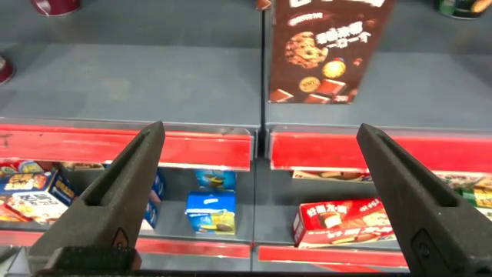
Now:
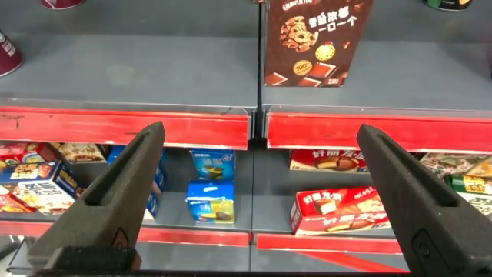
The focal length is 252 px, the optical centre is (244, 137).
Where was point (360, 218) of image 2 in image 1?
[366, 232]
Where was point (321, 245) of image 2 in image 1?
[325, 258]
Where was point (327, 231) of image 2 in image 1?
[331, 244]
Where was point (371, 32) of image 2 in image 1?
[381, 43]
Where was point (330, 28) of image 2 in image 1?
[340, 45]
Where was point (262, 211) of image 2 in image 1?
[264, 222]
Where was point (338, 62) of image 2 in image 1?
[348, 79]
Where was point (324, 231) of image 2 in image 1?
[328, 244]
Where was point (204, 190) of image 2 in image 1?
[204, 202]
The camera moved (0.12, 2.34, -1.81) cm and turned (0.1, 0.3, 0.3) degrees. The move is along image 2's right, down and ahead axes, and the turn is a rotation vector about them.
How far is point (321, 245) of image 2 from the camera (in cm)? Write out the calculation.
Same point in image 1: (325, 258)
Lens distortion: small
Without the rotation = (325, 258) rotated by (-0.1, -0.3, -0.3) degrees = (324, 258)
Shift in y = 258 − 245 = 13 px
Pixels from centre = 258 − 137 = 121 px
Depth = (focal length × move down − pixels from centre × move ahead) ÷ shift = (252 × 2.34 − 121 × (-1.81)) ÷ 13 = (589.68 − (-219.01)) ÷ 13 = 808.69 ÷ 13 = 62.2 cm
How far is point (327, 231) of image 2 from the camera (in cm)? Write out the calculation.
Same point in image 1: (331, 244)
Lens distortion: small
Without the rotation = (331, 244) rotated by (-0.1, -0.3, -0.3) degrees = (330, 244)
Shift in y = 244 − 231 = 13 px
Pixels from centre = 244 − 137 = 107 px
Depth = (focal length × move down − pixels from centre × move ahead) ÷ shift = (252 × 2.34 − 107 × (-1.81)) ÷ 13 = (589.68 − (-193.67)) ÷ 13 = 783.35 ÷ 13 = 60.3 cm
